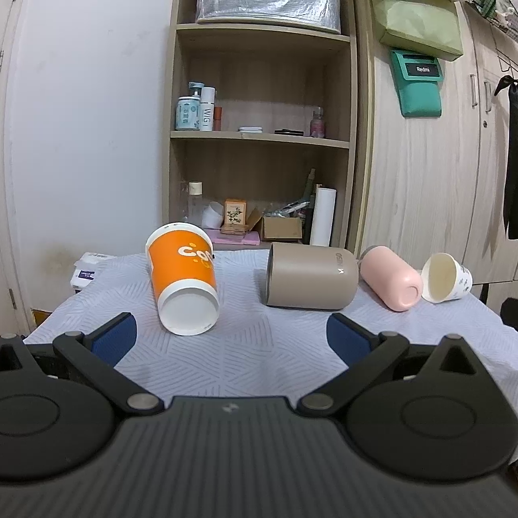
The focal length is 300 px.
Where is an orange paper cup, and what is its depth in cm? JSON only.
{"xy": [179, 250], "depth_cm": 32.7}
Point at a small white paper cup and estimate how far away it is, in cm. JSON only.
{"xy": [447, 279], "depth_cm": 34.4}
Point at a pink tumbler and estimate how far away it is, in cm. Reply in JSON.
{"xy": [389, 275], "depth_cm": 34.5}
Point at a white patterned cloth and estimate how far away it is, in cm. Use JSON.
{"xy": [259, 349], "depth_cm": 27.3}
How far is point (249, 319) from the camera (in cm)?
32.5
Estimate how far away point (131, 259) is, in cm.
46.4
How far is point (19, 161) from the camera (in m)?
1.08
